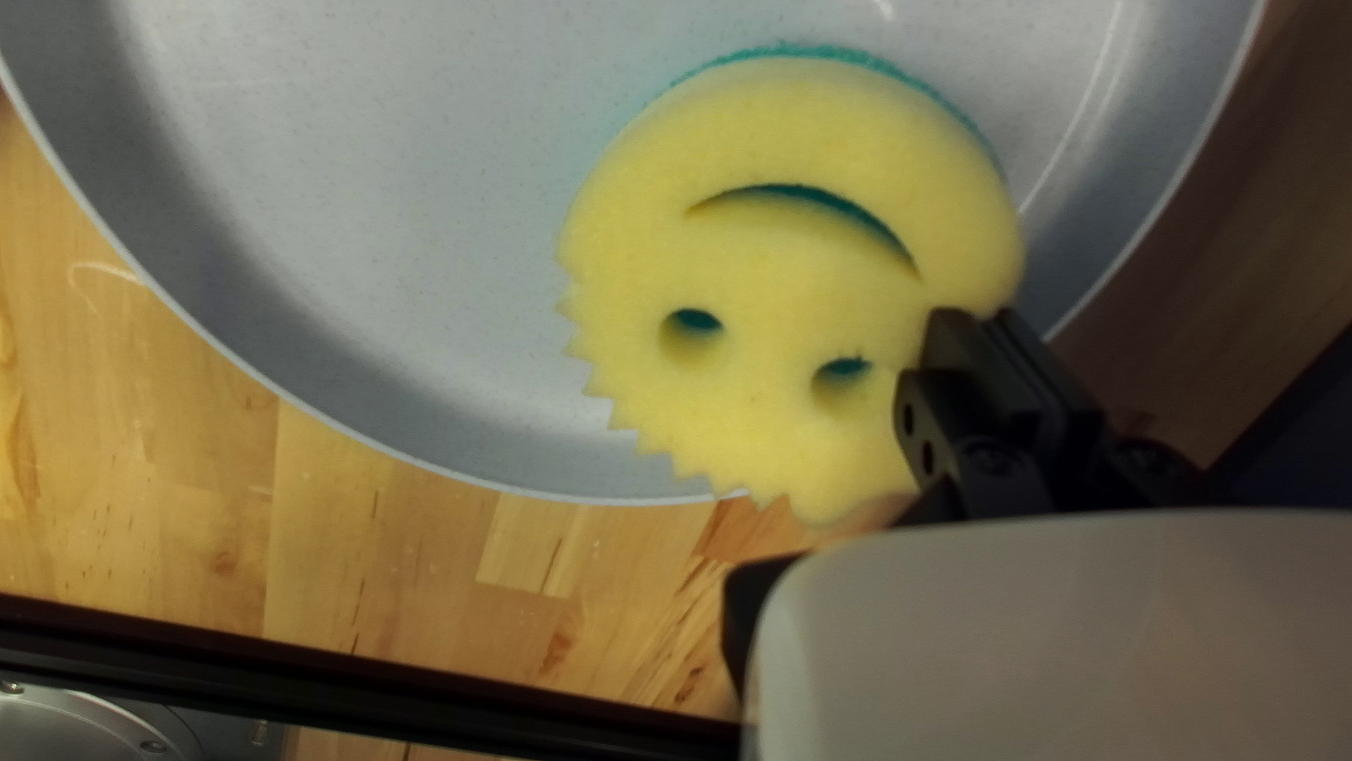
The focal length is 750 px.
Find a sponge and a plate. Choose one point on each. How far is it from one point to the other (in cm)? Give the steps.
Sponge: at (788, 282), depth ≈ 15.4 cm
Plate: at (352, 254), depth ≈ 19.5 cm
Difference in the image plane ≈ 10.8 cm
Depth difference = 19.5 − 15.4 = 4.1 cm
Total distance = √(difference in the image plane² + depth difference²) = √(10.8² + 4.1²) = 11.6 cm
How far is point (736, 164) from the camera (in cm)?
14.4
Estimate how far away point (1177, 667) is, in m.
0.064
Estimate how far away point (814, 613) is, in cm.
7.2
